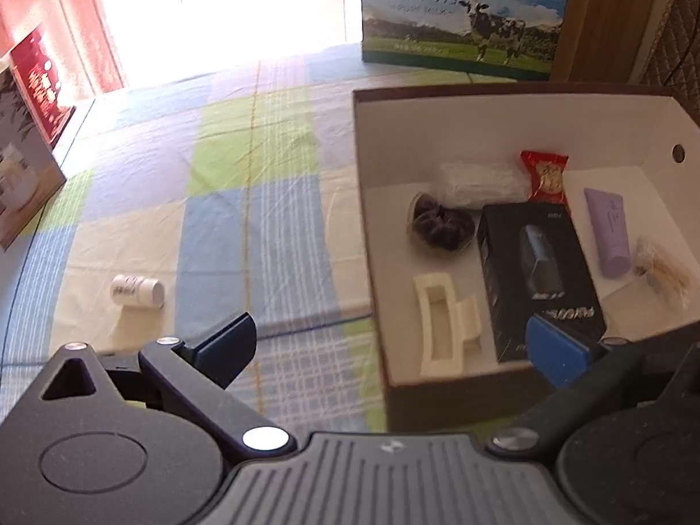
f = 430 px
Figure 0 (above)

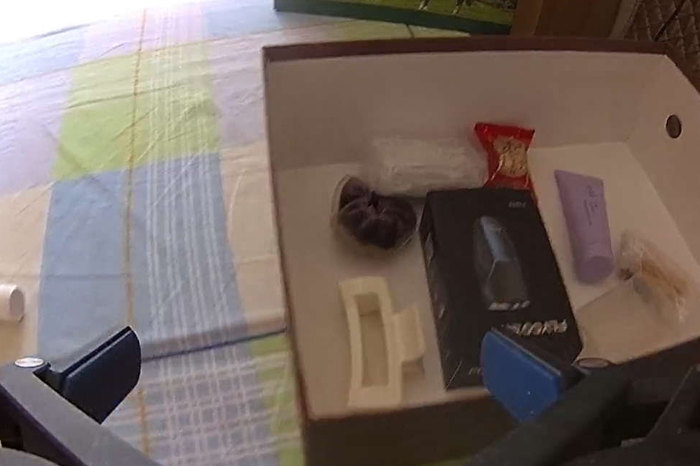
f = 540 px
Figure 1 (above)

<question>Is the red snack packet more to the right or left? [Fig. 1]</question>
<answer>right</answer>
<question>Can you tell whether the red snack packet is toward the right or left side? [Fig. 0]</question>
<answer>right</answer>
